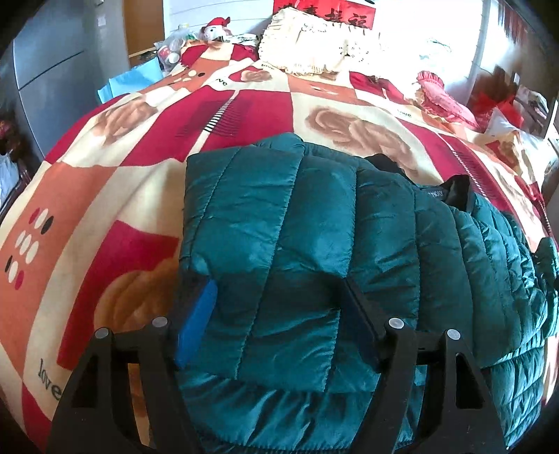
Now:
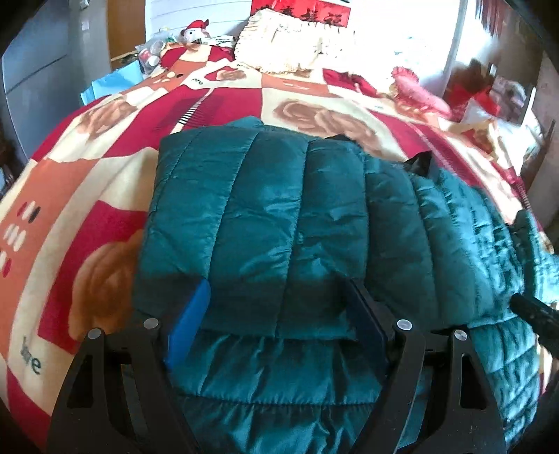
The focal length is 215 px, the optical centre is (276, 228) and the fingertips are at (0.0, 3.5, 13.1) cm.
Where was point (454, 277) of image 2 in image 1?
[491, 321]
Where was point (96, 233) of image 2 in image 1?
[117, 257]
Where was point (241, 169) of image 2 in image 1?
[289, 210]
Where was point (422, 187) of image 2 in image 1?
[464, 225]
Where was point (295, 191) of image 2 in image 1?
[349, 242]
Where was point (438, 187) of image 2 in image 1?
[476, 222]
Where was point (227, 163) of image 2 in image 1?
[272, 202]
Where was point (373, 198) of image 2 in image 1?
[424, 241]
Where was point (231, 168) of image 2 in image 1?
[277, 208]
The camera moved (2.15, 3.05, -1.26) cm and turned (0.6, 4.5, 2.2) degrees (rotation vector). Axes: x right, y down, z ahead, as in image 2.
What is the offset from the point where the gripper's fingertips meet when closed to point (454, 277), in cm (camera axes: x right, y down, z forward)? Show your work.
Match in image 1: (491, 321)
Lens distortion: too large to triangulate
Depth: about 10.5 cm
Right of the camera: about 12.0 cm
Down from the camera: about 3.3 cm
Offset = (right, down, depth) - fingertips = (12.0, 3.3, 10.5) - (0.0, 3.5, 13.1) = (12.0, -0.2, -2.6) cm
Is that point where the fingertips would close? no
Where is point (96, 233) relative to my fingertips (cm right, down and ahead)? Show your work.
Match in image 1: (117, 257)
Lens distortion: too large to triangulate
Depth: about 15.8 cm
Right of the camera: about -17.9 cm
Down from the camera: about 0.6 cm
Offset = (right, down, depth) - fingertips = (-17.9, 0.6, 15.8) - (0.0, 3.5, 13.1) = (-17.9, -2.9, 2.7) cm
Is that point where the fingertips would close? no
